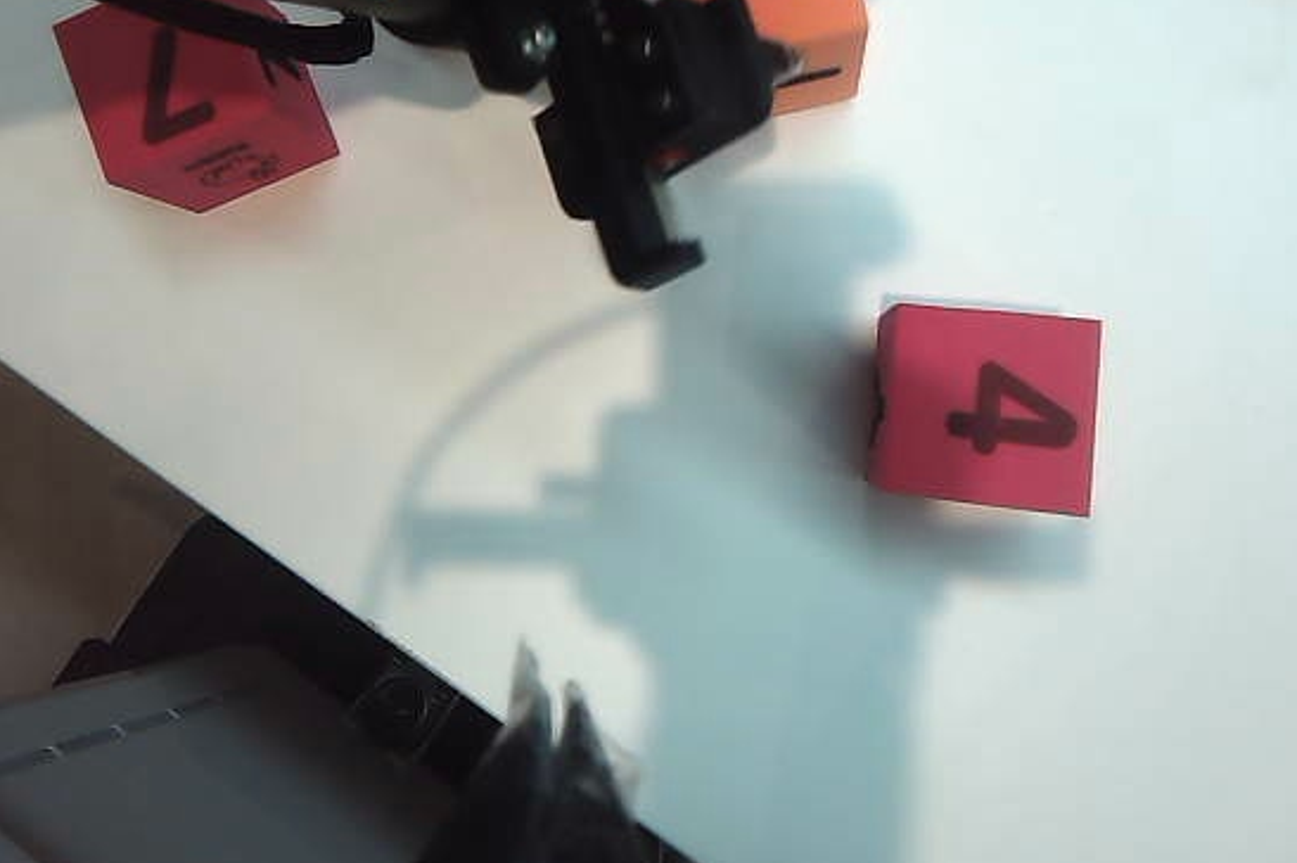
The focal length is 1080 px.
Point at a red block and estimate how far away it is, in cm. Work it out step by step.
Location: (989, 392)
Edge pixels: (882, 400), (1095, 417)
Size in pixels = sqrt((1095 - 882)^2 + (417 - 400)^2) = 214 px
Real size ≈ 5.2 cm
Distance = focal length * real size / size in pixels = 1080 * 5.2 / 214 = 26.2 cm
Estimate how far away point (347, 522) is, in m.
0.337
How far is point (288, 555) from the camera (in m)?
0.338
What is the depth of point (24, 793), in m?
0.563
